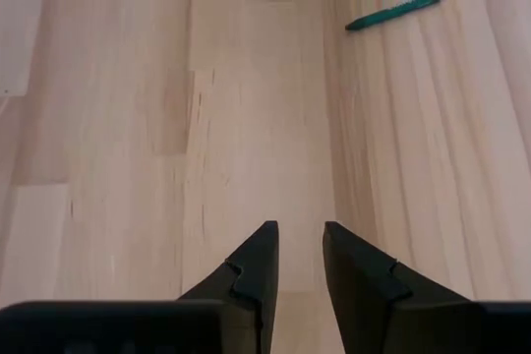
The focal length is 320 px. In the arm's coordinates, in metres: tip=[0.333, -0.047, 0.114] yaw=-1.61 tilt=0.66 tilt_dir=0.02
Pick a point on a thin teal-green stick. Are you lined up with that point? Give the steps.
Thin teal-green stick: at (362, 21)
Spot straight below the gripper: (296, 256)
Error right in the picture ≈ 0.060 m
Error up in the picture ≈ 0.192 m
Picture right, in the arm's axes = (cos(yaw), sin(yaw)) = (cos(-1.61), sin(-1.61)) = (-0.039, -0.999)
Picture up, in the arm's axes = (-sin(yaw), cos(yaw)) = (0.999, -0.039)
Move = error right × picture right + error up × picture up = 0.060 × (-0.039, -0.999) + 0.192 × (0.999, -0.039) = (0.189, -0.067) m
Target = tip + move = (0.333, -0.047) + (0.189, -0.067) = (0.522, -0.114) m
Distance to move = √(0.189² + (-0.067)²) = 0.201 m
Lined up (within 0.02 m)? 0.201 ≥ 0.02, so no
